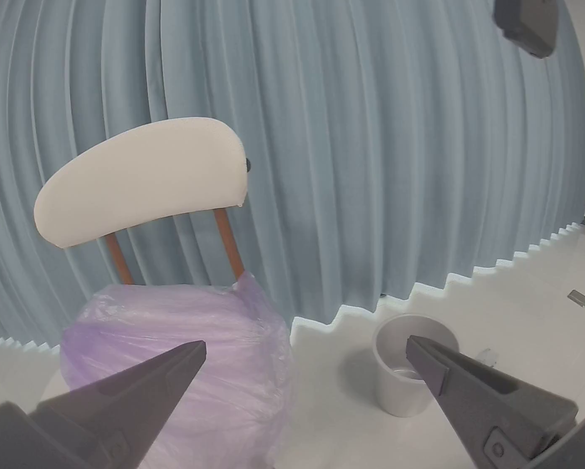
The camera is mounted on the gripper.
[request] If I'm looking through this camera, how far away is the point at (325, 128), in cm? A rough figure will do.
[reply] 66
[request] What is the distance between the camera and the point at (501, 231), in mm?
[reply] 832
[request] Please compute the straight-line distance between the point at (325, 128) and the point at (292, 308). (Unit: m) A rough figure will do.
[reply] 0.67
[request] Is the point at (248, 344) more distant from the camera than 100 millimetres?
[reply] Yes
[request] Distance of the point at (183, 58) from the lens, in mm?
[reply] 477
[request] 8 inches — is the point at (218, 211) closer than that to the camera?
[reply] No
